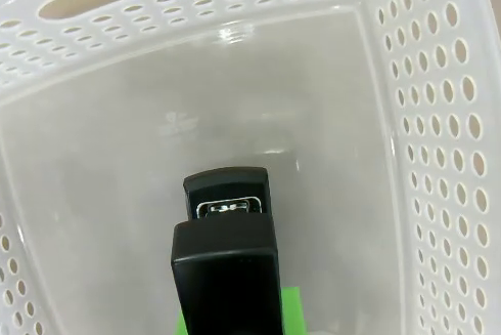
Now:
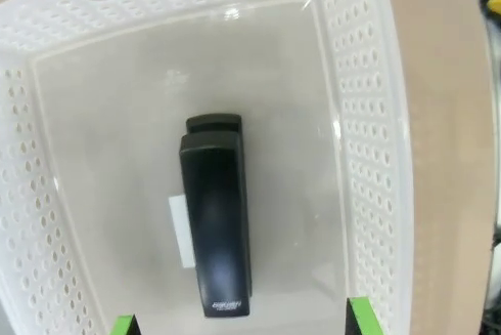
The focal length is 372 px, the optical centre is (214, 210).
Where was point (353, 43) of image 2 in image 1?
[426, 67]
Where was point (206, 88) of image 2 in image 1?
[221, 136]
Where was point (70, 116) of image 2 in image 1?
[42, 179]
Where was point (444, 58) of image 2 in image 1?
out of view
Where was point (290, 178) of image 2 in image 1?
[337, 251]
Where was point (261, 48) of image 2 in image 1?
[293, 78]
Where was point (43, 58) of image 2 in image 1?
[5, 104]
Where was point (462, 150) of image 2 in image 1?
out of view
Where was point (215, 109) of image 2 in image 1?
[234, 164]
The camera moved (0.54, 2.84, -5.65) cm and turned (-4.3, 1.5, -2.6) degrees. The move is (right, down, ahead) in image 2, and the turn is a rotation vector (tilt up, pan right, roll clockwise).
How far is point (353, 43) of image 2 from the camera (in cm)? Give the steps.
Match in image 1: (426, 67)
Lens distortion: too large to triangulate
Estimated depth ≈ 16.5 cm
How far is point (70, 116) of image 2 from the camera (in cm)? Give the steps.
Match in image 1: (42, 179)
Lens distortion: too large to triangulate
Estimated depth ≈ 21.9 cm
